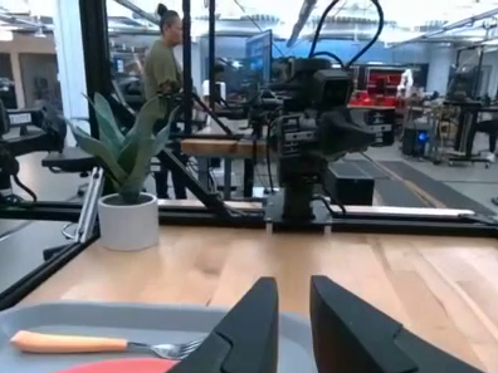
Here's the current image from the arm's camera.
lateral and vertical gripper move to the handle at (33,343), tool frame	left: 232 mm and down: 191 mm
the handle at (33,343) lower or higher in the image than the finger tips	lower
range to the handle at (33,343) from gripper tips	380 mm
